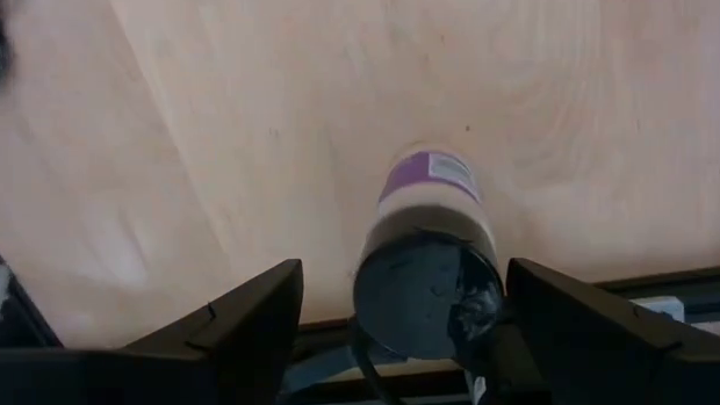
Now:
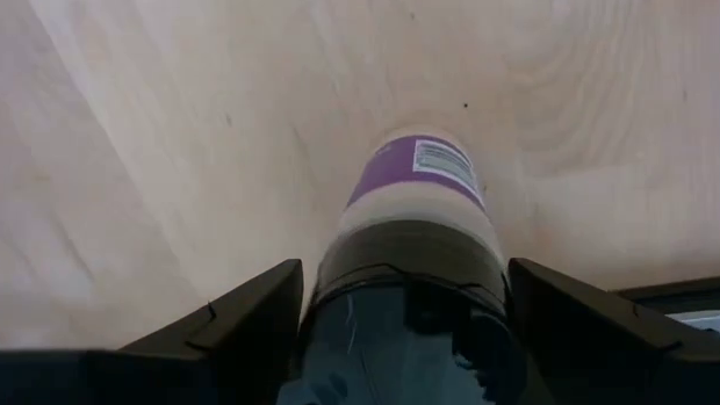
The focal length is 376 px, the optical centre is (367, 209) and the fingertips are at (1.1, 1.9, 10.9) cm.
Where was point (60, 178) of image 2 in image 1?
[129, 177]
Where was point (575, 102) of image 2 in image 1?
[554, 128]
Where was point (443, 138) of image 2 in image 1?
[450, 154]
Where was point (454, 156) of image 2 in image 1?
[460, 168]
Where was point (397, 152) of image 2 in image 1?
[416, 162]
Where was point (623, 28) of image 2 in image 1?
[588, 74]
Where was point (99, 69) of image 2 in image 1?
[175, 91]
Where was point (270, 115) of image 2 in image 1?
[310, 130]
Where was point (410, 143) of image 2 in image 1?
[425, 156]
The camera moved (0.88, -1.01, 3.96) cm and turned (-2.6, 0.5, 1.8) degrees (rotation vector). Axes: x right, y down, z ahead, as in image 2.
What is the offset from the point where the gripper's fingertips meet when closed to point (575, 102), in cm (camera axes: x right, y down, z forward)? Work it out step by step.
In image 1: (554, 128)
Lens distortion: small
Corrected for the turn = (554, 128) rotated by (2.6, -0.5, -1.8) degrees = (549, 104)
Parallax in x = 549 − 575 = -26 px
Pixels from centre = 549 − 367 = 182 px
Depth = (focal length × move right − pixels from centre × move ahead) ÷ parallax = (376 × 0.88 − 182 × 3.96) ÷ (-26) = (330.88 − 720.72) ÷ (-26) = -389.84 ÷ (-26) = 15.0 cm
Right of the camera = (x − centre x) × depth ÷ focal length = (575 − 367) × 15.0 ÷ 376 = 8.3 cm
Down from the camera = (y − centre y) × depth ÷ focal length = (102 − 209) × 15.0 ÷ 376 = -4.3 cm
From the fingertips = (right, down, depth) − fingertips = (8.3, -4.3, 15.0) − (1.1, 1.9, 10.9) = (7.2, -6.2, 4.1) cm
Would closing now pinch that exact spot? no
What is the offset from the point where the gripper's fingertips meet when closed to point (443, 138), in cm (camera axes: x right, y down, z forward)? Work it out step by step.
In image 1: (450, 154)
Lens distortion: small
Corrected for the turn = (450, 154) rotated by (2.6, -0.5, -1.8) degrees = (445, 134)
Parallax in y = 134 − 138 = -4 px, too small to triangulate
Estimated depth ≈ 15.2 cm
Right of the camera = (x − centre x) × depth ÷ focal length = (443 − 367) × 15.2 ÷ 376 = 3.1 cm
Down from the camera = (y − centre y) × depth ÷ focal length = (138 − 209) × 15.2 ÷ 376 = -2.9 cm
From the fingertips = (right, down, depth) − fingertips = (3.1, -2.9, 15.2) − (1.1, 1.9, 10.9) = (2.0, -4.8, 4.3) cm
Would closing now pinch that exact spot? no
